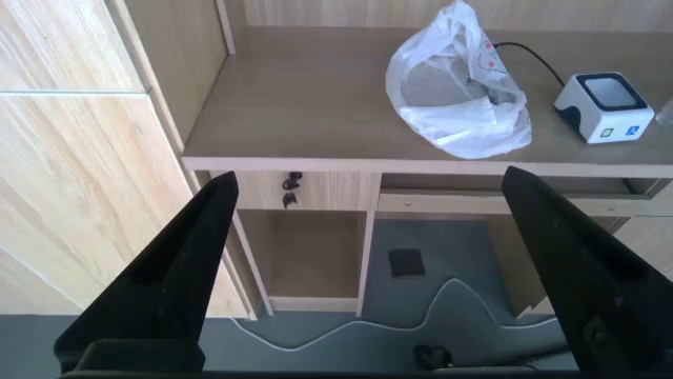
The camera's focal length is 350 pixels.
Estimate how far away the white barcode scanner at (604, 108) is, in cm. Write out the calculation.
True span ≈ 14.3 cm
Opposite edges: (572, 76), (635, 139)
Span in pixels = √((635 - 572)² + (139 - 76)²) = 89 px
Distance from the camera = focal length × true span / span in pixels = 350 × 14.3 / 89 = 56.2 cm
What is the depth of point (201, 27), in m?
0.585
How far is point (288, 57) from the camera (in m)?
0.712
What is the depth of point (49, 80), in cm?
43.8
